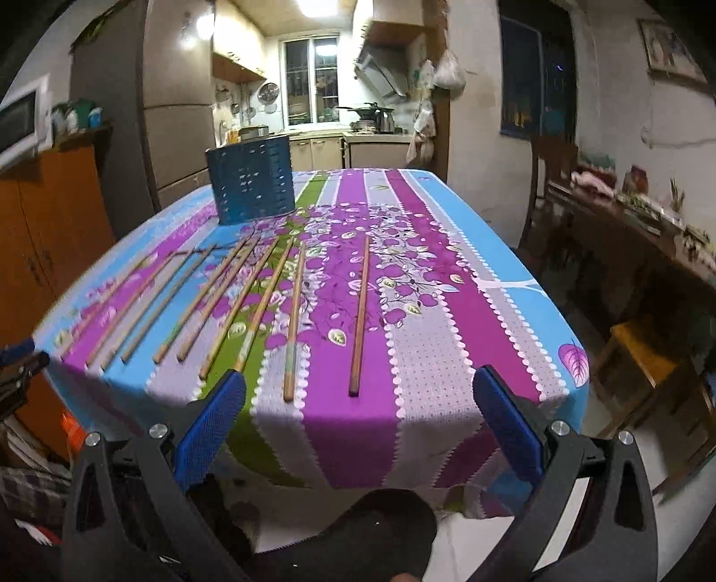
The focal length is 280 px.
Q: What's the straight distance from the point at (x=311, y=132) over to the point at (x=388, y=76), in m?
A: Around 1.313 m
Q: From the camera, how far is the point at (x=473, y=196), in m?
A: Around 1.570 m
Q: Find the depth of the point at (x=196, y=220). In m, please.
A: Around 0.482 m
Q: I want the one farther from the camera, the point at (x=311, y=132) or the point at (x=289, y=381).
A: The point at (x=311, y=132)
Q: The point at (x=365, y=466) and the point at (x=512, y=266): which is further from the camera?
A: The point at (x=512, y=266)
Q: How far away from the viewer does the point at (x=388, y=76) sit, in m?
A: Around 1.774 m
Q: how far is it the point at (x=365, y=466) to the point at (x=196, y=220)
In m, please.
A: Around 0.540 m
